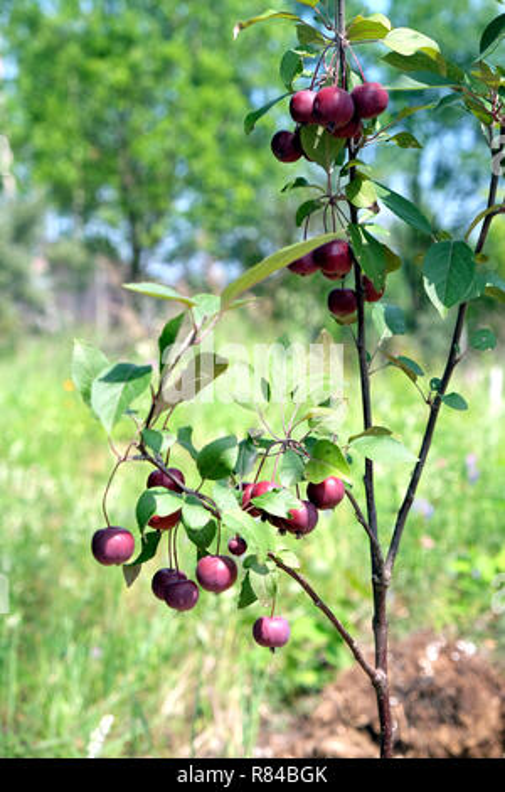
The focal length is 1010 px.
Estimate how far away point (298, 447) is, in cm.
70.7
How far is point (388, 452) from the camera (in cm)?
68.8
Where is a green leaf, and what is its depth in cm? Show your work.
Pixel: (273, 265)
Edges: (221, 297), (340, 233)
Size in the image = sqrt((340 - 221)^2 + (297 - 233)^2) = 135 px
Real size ≈ 7.5 cm
Depth = focal length * real size / size in the image = 1010 * 7.5 / 135 = 56.1 cm
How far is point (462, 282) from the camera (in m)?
0.676
